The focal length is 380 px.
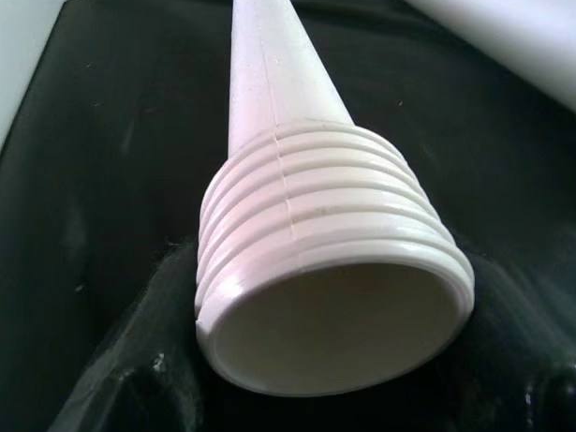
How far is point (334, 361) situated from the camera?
7.3 centimetres

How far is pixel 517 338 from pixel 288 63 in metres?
0.080

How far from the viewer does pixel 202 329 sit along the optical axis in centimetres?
6.1

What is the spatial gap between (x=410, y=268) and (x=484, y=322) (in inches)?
0.57

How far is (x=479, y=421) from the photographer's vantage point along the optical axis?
0.064 meters

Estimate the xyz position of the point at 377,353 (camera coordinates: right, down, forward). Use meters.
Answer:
(0.017, 0.026, 0.072)

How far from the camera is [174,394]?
0.190 ft

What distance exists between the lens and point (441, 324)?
6.6 centimetres

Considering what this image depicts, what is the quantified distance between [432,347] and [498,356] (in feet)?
0.036

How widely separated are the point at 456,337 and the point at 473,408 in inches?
0.45

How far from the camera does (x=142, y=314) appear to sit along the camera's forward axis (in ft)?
0.197

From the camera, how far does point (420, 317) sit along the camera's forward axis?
6.9cm

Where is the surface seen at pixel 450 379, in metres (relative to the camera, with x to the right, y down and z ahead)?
(0.030, 0.030, 0.070)

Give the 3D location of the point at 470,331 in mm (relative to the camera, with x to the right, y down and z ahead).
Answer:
(31, 20, 65)

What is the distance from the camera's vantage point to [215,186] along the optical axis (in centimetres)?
7.1

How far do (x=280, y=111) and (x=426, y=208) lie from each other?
3.6cm

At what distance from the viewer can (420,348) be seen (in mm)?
70

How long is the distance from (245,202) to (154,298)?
0.022 m
